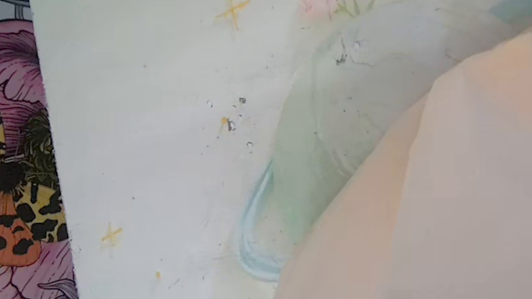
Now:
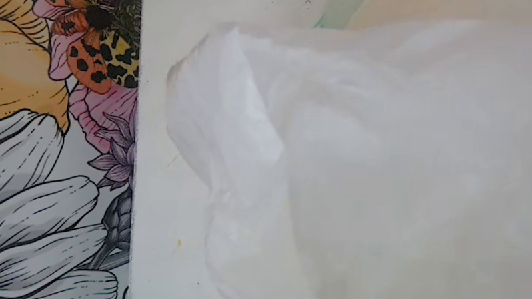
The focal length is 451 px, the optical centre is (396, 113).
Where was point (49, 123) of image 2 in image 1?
out of view
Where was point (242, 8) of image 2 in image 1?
[173, 155]
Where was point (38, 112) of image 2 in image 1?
out of view
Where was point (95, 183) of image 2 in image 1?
out of view
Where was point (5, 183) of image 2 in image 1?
out of view
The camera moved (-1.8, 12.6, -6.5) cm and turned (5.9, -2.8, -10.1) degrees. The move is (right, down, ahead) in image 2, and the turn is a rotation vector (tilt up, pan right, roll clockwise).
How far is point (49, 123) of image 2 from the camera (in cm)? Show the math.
Same point in image 1: out of view, so can't triangulate
Estimated depth: about 41.0 cm
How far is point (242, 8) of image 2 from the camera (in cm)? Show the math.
Same point in image 1: (173, 155)
Lens distortion: small, but non-square pixels can throw off triangulation
Estimated depth: about 41.3 cm
